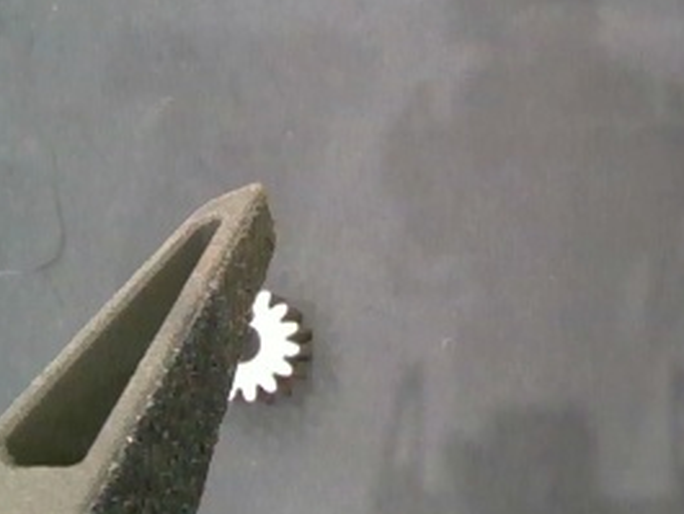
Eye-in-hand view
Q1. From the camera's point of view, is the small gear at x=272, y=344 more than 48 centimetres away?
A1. no

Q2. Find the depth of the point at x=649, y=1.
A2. approx. 34 centimetres

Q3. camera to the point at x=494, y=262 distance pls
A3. approx. 34 centimetres

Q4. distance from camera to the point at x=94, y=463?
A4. approx. 8 centimetres

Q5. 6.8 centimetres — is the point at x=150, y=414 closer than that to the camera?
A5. no

